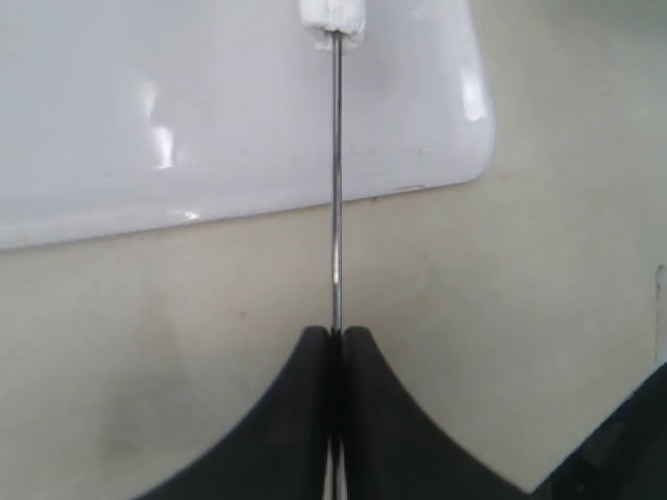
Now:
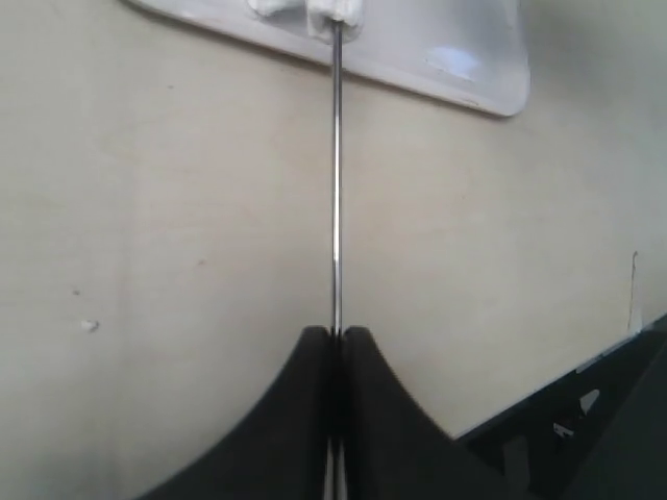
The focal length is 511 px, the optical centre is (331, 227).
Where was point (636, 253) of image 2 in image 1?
[659, 268]
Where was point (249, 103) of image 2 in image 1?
[92, 306]
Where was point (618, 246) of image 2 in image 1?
[636, 265]
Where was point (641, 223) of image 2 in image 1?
[666, 224]
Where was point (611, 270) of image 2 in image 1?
[628, 299]
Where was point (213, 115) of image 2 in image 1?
[38, 344]
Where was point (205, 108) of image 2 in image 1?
[25, 341]
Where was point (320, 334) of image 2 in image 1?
on the gripper
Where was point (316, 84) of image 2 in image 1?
[190, 241]
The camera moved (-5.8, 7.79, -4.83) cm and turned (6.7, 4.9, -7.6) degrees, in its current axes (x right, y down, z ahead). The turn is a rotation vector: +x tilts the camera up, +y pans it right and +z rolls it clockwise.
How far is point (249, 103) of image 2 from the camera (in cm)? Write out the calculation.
Match in image 1: (92, 306)
Lens distortion: small
Corrected for the turn = (92, 306) rotated by (-6.7, -4.9, 7.6) degrees = (17, 336)
Disparity in y = 336 - 103 = 233 px
Pixels from centre = 336 - 227 = 109 px
Depth = (focal length × move down - pixels from centre × move ahead) / disparity = (511 × 7.79 - 109 × (-4.83)) / 233 = (3980.69 - (-526.47)) / 233 = 4507.16 / 233 = 19.3 cm
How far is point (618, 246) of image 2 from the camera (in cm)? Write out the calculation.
Match in image 1: (636, 265)
Lens distortion: small
Corrected for the turn = (636, 265) rotated by (-6.7, -4.9, 7.6) degrees = (574, 359)
Disparity in y = 359 - 246 = 113 px
Pixels from centre = 359 - 227 = 132 px
Depth = (focal length × move down - pixels from centre × move ahead) / disparity = (511 × 7.79 - 132 × (-4.83)) / 113 = (3980.69 - (-637.56)) / 113 = 4618.25 / 113 = 40.9 cm
